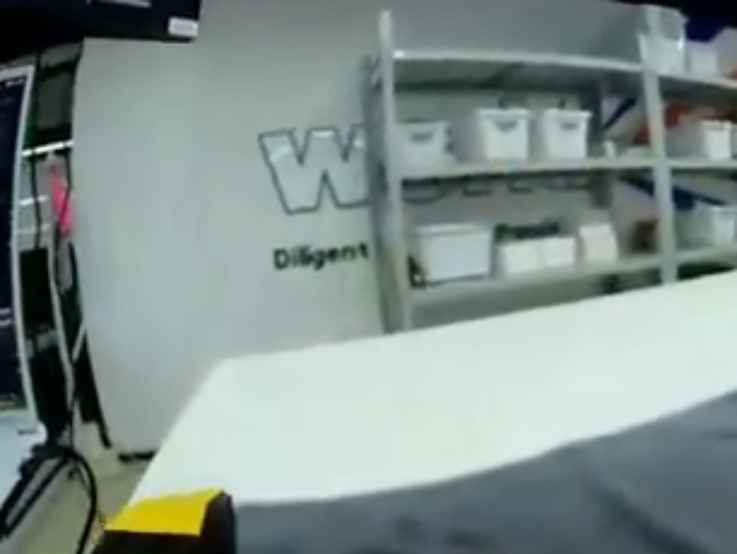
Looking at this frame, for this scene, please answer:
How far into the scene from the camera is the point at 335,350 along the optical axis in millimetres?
1086

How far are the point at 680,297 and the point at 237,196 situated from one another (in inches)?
91.51

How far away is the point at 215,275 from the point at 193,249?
194 millimetres

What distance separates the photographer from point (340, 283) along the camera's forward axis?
115.05 inches

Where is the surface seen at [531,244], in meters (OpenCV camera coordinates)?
(0.891, -0.181, 2.703)

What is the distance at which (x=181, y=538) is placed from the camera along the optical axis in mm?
91

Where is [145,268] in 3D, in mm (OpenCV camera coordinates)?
(-1224, -42, 2580)

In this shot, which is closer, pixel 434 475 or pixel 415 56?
pixel 434 475

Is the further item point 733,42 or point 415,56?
point 733,42

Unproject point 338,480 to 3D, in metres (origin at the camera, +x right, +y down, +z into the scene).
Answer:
(-0.038, 0.195, 0.471)

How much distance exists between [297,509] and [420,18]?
10.192 feet

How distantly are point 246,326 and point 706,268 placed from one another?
305.8 centimetres

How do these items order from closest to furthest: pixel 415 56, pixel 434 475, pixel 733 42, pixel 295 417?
pixel 434 475, pixel 295 417, pixel 415 56, pixel 733 42

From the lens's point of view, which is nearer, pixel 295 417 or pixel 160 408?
pixel 295 417

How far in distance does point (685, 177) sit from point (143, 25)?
3.94 m

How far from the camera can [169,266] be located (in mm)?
2623

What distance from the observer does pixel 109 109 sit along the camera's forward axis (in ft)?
8.15

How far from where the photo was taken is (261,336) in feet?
9.28

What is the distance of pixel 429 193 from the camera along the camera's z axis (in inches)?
116.79

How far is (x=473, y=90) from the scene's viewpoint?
291.1cm

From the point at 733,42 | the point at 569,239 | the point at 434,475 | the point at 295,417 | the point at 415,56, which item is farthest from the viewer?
the point at 733,42

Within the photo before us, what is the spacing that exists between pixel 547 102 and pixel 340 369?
2741 mm

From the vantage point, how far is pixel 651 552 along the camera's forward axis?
25.8 centimetres
